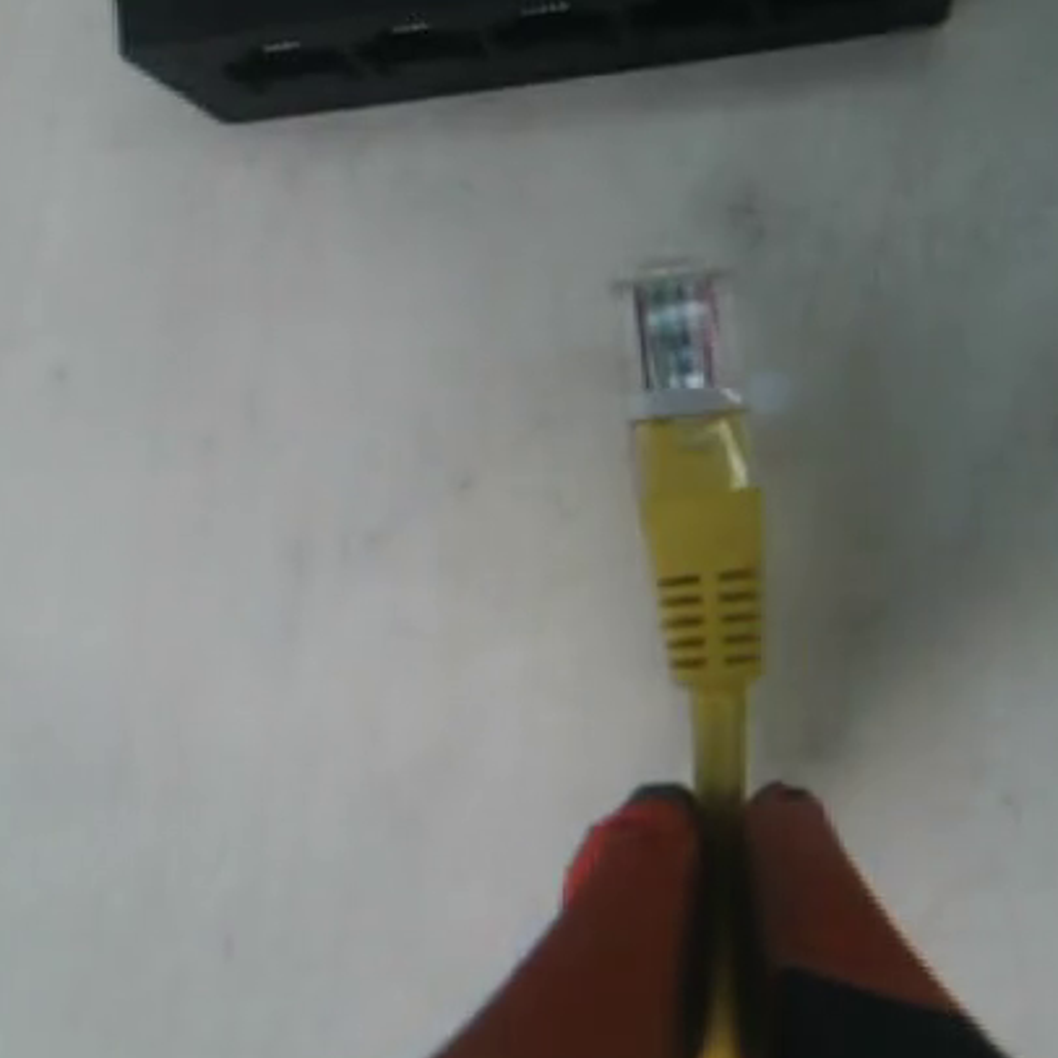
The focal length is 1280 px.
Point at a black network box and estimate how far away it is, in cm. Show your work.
Position in the image: (254, 42)
Opposite edges: (123, 46), (793, 46)
Apparent span = 793 - 123 = 670 px
Physical span ≈ 6.8 cm
Depth = focal length · physical span / apparent span = 1280 · 6.8 / 670 = 13.0 cm
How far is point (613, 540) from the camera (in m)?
0.143
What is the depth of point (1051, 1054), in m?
0.140
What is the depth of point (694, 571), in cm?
11.7
